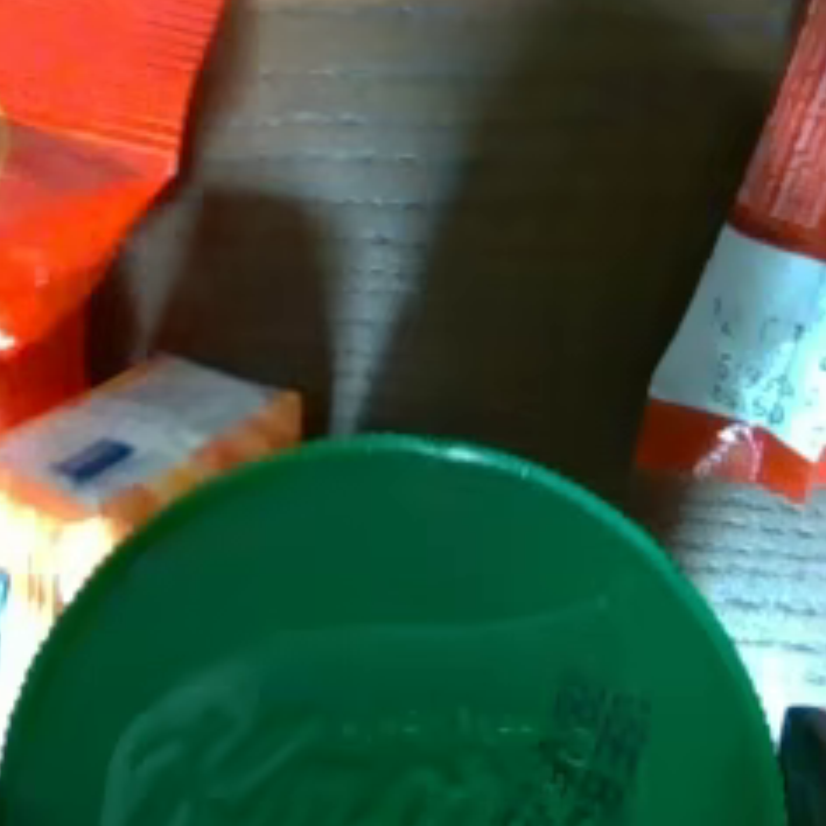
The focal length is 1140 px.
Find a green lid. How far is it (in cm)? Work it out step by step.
Position in the image: (390, 799)
Edges: (8, 743), (768, 743)
Size in pixels = 768 - 8 = 760 px
Physical size ≈ 5.4 cm
Distance from the camera = focal length * physical size / size in pixels = 1140 * 5.4 / 760 = 8.1 cm
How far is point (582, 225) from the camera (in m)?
0.150
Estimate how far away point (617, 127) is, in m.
0.145
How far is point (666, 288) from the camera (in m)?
0.150
